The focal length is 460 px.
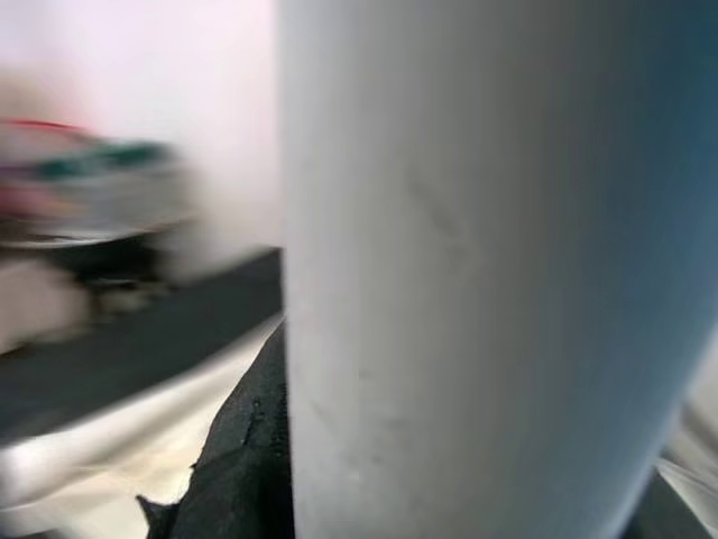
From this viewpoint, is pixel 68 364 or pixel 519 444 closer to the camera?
pixel 519 444

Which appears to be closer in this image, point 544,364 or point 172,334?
point 544,364

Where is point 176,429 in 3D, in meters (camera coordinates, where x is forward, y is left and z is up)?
(0.494, 0.201, -0.163)

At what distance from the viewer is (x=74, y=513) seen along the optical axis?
0.414m

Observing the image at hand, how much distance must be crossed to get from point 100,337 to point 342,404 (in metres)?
0.901

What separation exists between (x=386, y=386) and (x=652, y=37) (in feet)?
0.174

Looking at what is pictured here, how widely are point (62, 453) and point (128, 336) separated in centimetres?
41.5

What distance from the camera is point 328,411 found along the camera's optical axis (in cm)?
6.4

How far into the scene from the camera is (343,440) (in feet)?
0.205

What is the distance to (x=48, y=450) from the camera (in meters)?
0.424

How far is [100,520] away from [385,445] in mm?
468

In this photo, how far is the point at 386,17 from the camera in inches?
2.82

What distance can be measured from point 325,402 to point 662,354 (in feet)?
0.159

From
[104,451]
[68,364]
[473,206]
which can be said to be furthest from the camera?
[68,364]

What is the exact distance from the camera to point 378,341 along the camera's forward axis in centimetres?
6.1

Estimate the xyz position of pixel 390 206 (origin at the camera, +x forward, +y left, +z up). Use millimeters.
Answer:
(63, -4, 10)

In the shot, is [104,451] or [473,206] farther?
[104,451]

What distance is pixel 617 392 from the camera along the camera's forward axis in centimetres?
6.3

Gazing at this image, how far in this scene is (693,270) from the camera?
6.4 centimetres

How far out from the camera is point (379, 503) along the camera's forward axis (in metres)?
0.061

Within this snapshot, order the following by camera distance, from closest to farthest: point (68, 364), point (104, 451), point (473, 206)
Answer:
point (473, 206), point (104, 451), point (68, 364)

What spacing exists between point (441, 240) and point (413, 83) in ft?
0.073

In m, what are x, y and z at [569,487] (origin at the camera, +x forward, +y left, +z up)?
(0.064, -0.028, -0.029)
